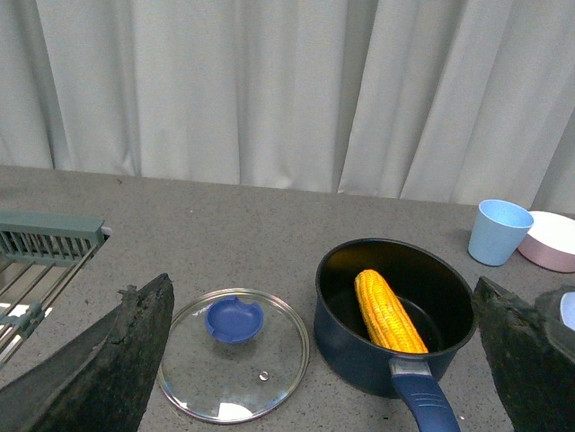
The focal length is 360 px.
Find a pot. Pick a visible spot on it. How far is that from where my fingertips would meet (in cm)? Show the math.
Where the fingertips would meet: at (323, 287), depth ~ 10.2 cm
Pot: at (434, 294), depth ~ 43.4 cm
Ahead = object depth - fingertip depth = 43.4 - 10.2 = 33.2 cm
Right of the fingertips ~ 16.9 cm
Down from the fingertips ~ 7.0 cm
Total distance = sqrt(ahead**2 + right**2 + down**2) = sqrt(33.2**2 + 16.9**2 + 7.0**2) = 37.9 cm
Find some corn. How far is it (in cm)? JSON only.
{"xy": [392, 330], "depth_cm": 36.2}
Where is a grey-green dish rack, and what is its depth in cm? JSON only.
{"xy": [45, 247], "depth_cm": 61.3}
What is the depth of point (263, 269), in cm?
52.1
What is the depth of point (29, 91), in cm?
66.0
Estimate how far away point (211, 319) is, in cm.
37.6
